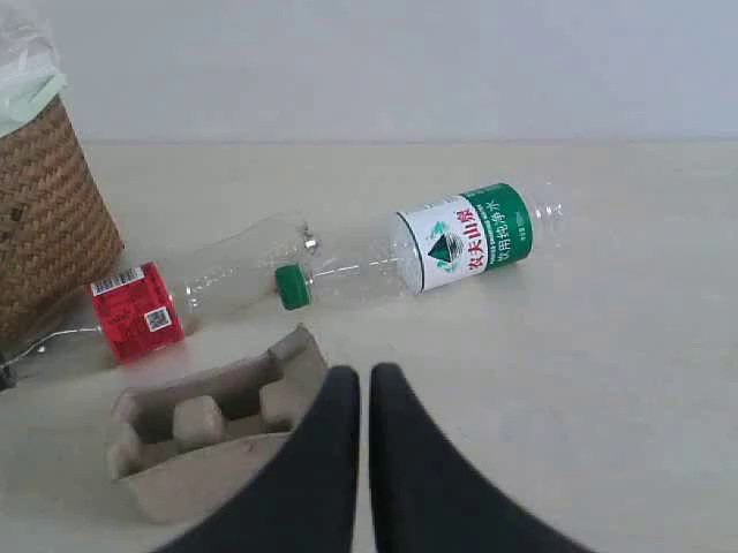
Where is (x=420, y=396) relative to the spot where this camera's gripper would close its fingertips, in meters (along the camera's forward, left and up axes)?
(0.237, -0.034, -0.059)

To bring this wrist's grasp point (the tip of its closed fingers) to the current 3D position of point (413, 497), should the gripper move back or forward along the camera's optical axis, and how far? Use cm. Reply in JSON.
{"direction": "back", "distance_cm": 4.8}

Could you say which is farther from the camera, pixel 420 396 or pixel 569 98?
pixel 569 98

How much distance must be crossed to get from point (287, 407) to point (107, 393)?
154mm

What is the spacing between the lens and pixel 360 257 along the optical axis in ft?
1.619

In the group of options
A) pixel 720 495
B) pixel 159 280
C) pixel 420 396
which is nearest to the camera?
pixel 720 495

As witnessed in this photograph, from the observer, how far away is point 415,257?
408 millimetres

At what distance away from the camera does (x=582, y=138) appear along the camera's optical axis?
0.639m

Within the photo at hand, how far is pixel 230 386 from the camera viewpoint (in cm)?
33.2

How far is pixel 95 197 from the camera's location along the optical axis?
48.9 cm

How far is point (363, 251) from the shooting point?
500 millimetres

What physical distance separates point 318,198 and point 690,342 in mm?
361

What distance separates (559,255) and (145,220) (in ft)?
1.342

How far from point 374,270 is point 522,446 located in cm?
19.9

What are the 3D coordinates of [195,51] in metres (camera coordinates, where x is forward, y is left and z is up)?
(0.694, 0.208, 0.245)

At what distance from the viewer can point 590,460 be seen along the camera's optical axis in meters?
0.309

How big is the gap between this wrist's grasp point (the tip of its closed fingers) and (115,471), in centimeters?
21.1

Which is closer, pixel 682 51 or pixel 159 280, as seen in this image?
pixel 159 280

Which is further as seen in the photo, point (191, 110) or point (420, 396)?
point (191, 110)

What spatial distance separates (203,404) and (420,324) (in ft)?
0.555

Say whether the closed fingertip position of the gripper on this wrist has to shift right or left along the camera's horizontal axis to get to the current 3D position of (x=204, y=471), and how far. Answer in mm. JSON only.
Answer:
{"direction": "left", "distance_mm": 82}

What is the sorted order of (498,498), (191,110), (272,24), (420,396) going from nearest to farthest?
(498,498), (420,396), (272,24), (191,110)

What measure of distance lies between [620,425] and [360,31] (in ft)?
1.578

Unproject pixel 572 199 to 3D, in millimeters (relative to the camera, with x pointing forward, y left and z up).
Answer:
(536, -193, 50)

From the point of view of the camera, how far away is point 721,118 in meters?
0.589

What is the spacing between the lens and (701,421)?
1.056ft

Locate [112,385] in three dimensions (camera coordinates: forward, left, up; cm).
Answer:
(39.4, 17.5, -9.1)
